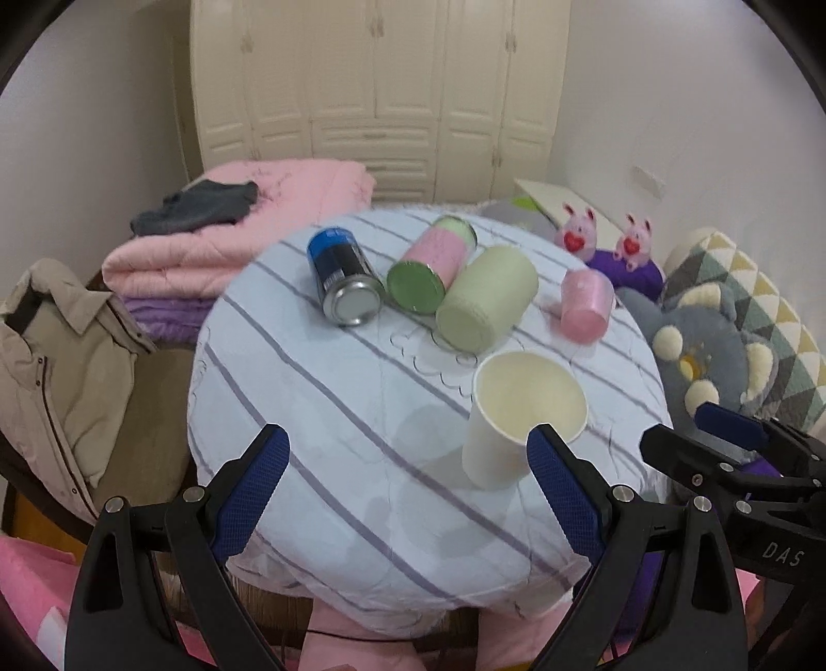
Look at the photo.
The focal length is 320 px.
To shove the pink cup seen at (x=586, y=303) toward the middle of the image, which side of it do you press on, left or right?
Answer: Right
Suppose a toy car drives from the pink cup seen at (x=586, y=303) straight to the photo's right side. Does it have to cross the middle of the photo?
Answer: No
